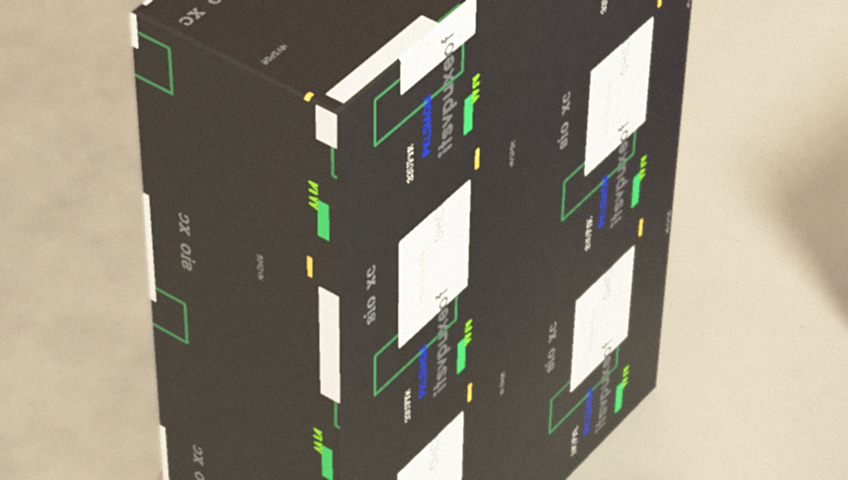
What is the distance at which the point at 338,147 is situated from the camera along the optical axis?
0.691m

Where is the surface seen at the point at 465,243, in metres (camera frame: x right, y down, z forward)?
(0.011, 0.001, 0.771)

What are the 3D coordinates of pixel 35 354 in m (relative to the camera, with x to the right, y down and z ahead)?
(-0.294, 0.087, 2.193)

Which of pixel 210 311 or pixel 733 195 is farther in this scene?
pixel 733 195

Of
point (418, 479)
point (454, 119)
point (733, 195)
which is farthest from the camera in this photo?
point (733, 195)

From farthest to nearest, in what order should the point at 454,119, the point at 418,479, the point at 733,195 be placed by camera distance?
1. the point at 733,195
2. the point at 418,479
3. the point at 454,119

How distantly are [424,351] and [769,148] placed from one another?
0.915ft

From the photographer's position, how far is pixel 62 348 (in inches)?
86.53

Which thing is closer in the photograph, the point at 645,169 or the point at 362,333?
the point at 362,333

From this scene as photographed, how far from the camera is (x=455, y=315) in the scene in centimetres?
78.5

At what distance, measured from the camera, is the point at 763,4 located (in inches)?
42.60

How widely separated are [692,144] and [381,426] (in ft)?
0.922

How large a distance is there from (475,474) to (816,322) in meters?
0.167

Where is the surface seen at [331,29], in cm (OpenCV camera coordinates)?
(-2.3, -5.1, 70.6)

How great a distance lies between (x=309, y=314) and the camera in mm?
735

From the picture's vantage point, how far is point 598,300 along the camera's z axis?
0.862 m

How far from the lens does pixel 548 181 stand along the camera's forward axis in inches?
31.40

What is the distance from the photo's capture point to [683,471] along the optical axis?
2.973ft

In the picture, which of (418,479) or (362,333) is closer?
(362,333)

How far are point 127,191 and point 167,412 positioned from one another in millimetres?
1539

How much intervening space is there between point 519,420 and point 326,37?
187mm

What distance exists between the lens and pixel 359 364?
2.458 ft

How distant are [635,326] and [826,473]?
0.077m
